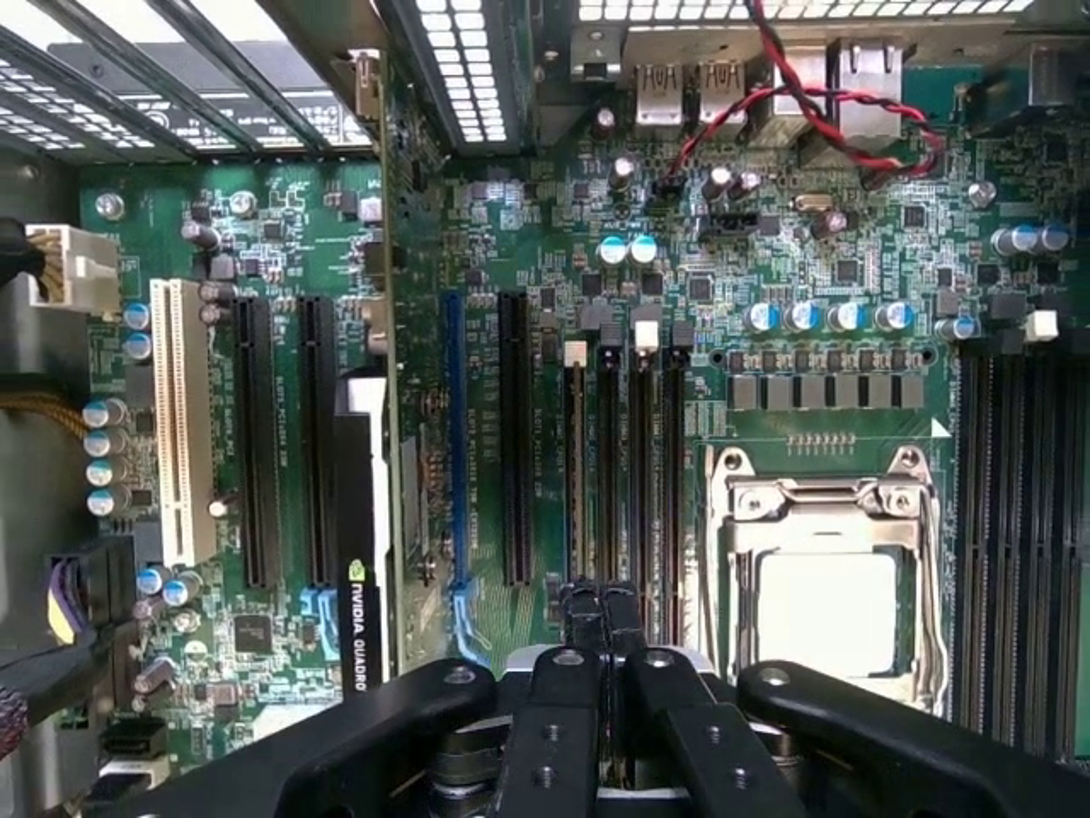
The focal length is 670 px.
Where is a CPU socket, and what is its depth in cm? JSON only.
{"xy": [830, 592], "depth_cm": 20.9}
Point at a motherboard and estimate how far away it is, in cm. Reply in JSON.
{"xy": [699, 384], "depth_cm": 21.2}
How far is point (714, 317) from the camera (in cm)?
21.0
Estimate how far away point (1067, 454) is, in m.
0.209
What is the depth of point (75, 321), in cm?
20.8
